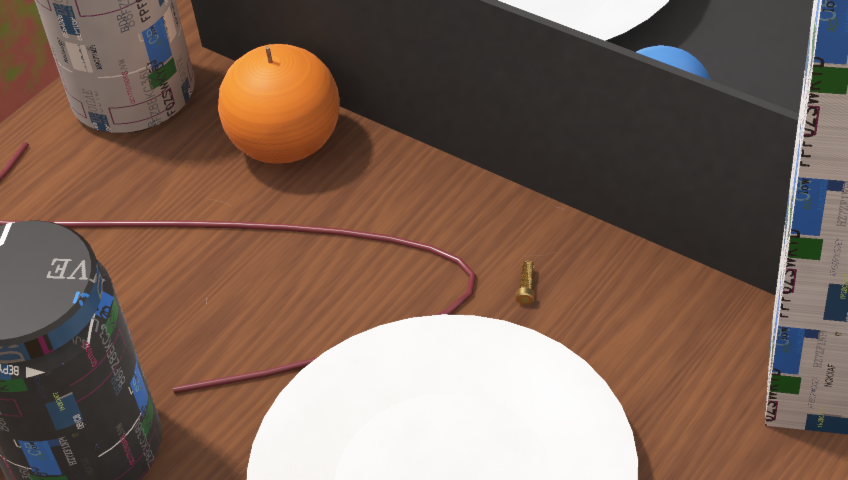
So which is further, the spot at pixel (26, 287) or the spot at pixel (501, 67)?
spot at pixel (501, 67)
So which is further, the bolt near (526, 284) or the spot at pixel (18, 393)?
bolt near (526, 284)
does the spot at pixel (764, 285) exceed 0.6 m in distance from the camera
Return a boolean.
true
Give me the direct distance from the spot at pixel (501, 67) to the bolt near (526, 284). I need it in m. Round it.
0.11
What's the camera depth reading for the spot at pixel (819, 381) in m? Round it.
0.70
